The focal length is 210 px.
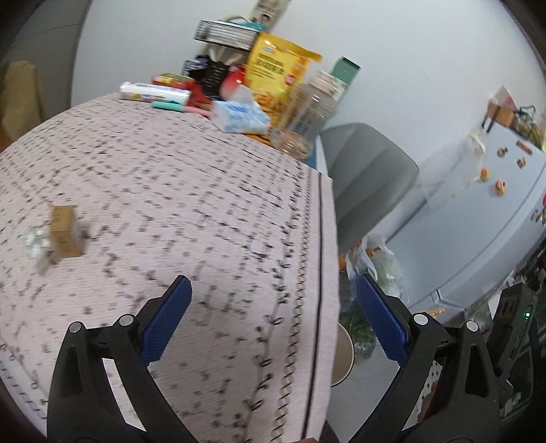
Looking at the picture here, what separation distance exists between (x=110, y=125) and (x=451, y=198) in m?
1.211

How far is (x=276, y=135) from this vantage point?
1.622 feet

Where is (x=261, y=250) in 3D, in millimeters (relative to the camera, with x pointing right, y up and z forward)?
(-14, -41, 262)

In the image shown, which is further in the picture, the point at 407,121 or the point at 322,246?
the point at 407,121

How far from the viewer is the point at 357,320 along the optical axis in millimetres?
890

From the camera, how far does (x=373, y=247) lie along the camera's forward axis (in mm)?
1046

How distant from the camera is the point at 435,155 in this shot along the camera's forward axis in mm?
796

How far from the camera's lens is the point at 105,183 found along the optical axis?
0.704 feet

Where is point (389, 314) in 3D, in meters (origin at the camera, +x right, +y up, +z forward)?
(0.050, -0.041, 0.072)

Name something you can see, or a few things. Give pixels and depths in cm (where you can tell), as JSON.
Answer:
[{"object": "small brown cardboard box", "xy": [65, 232]}, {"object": "wire rack", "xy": [224, 32]}, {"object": "yellow snack bag", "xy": [276, 73], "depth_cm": 52.5}, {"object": "crumpled clear wrapper", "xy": [34, 240]}, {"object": "clear glass jar", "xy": [309, 105]}, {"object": "blue tissue pack", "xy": [240, 115], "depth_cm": 43.8}]

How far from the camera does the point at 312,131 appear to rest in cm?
48.4

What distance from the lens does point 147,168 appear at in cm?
27.0

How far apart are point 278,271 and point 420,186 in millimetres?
1080

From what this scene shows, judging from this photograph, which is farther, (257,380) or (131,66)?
(131,66)

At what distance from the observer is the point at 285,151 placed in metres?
0.503

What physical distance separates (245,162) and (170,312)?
1.155ft

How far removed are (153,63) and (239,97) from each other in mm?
837

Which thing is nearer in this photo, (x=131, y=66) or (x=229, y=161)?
(x=229, y=161)
